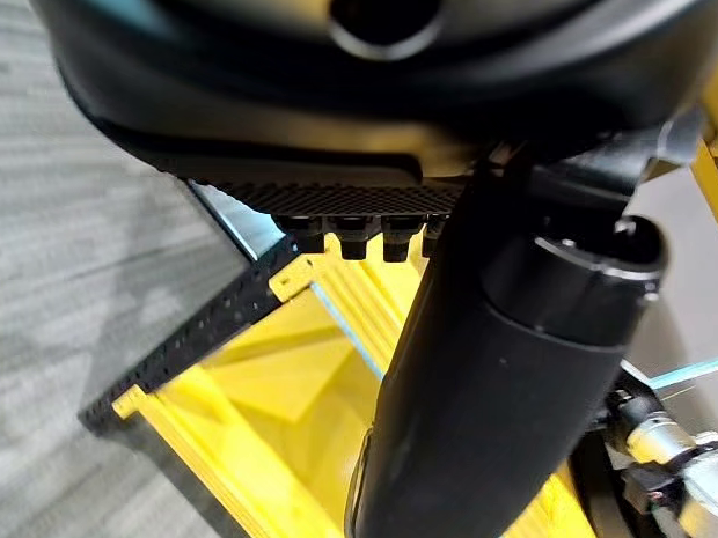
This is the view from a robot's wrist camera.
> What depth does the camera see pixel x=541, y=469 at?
~7.0 cm
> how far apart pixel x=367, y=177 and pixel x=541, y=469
~6.8 cm
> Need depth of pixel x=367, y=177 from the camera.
~6.3 cm
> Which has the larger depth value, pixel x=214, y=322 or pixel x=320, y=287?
pixel x=214, y=322
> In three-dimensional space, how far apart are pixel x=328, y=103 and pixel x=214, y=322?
~43.3 cm
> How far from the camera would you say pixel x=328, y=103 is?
~4.8 cm
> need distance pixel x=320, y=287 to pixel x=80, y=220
~73.1 cm
